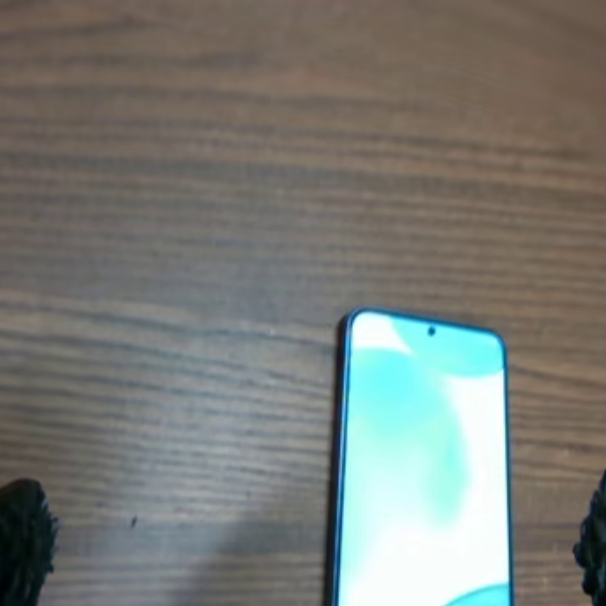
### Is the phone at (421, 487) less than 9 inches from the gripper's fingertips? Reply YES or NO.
YES

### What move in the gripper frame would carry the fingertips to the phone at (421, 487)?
1.4 inches right, 3.2 inches down, 3.7 inches forward

